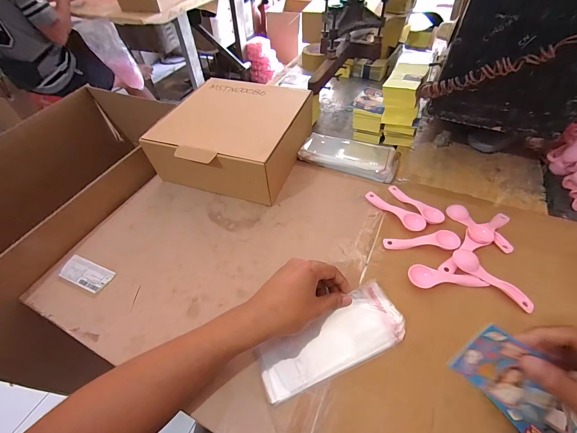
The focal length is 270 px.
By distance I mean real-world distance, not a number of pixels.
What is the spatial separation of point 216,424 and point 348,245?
294 mm

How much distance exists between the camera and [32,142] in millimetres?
692

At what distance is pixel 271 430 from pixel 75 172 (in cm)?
98.7

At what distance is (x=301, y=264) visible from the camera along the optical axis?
339 mm

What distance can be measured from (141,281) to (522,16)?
652mm

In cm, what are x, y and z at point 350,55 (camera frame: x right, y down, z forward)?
(17.0, -43.8, 74.6)

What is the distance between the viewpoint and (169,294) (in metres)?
0.41

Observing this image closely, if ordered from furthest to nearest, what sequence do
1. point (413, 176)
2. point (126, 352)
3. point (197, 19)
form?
1. point (197, 19)
2. point (413, 176)
3. point (126, 352)

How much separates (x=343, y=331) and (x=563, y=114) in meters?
0.46

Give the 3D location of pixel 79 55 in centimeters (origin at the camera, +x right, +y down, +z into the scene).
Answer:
(-125.5, -96.7, 164.8)

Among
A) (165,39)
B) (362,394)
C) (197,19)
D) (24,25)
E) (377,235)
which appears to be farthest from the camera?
(197,19)

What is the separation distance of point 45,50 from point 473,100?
81.51 inches

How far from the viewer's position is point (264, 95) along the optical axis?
1.961ft

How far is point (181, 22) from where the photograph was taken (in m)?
1.92

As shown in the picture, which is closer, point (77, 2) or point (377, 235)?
point (377, 235)

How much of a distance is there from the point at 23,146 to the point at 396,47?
1.05 meters

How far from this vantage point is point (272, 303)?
1.029ft

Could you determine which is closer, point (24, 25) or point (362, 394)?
point (362, 394)

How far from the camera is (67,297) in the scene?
1.373ft

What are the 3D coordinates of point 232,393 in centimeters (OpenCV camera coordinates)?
(-6.6, 20.9, 32.4)

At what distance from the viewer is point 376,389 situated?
0.33 meters

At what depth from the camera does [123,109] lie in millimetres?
884

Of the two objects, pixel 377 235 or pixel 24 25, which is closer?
pixel 377 235
